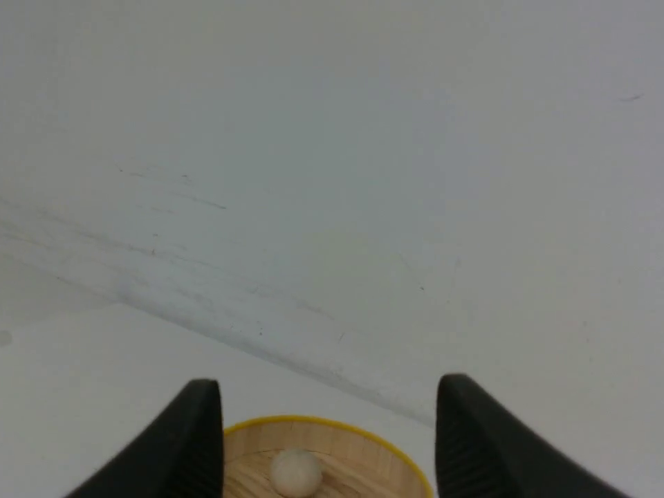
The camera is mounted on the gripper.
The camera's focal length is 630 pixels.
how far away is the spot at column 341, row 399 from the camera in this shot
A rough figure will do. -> 88 cm.
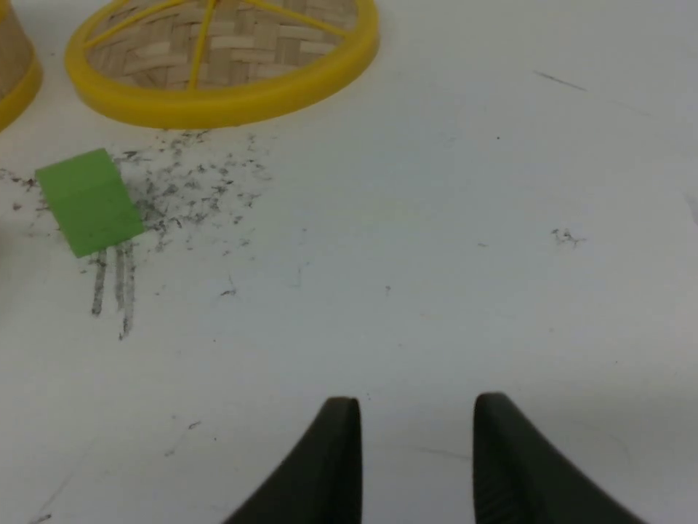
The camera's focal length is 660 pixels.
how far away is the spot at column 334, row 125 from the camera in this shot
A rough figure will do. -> 40 cm.
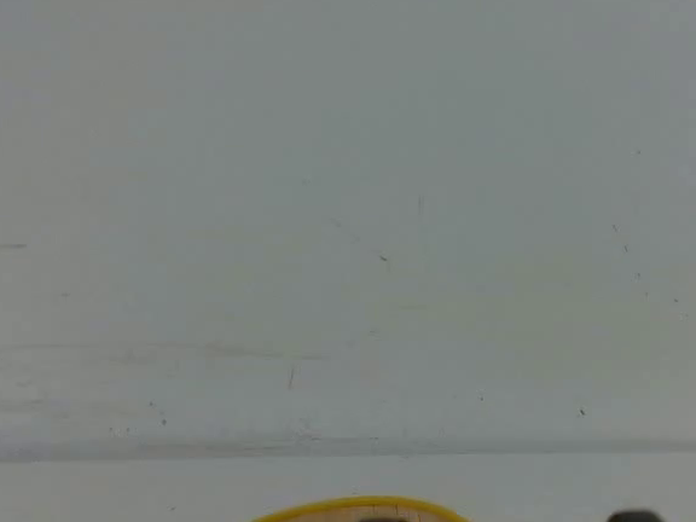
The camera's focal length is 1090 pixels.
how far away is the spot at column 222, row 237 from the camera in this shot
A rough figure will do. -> 96 cm.
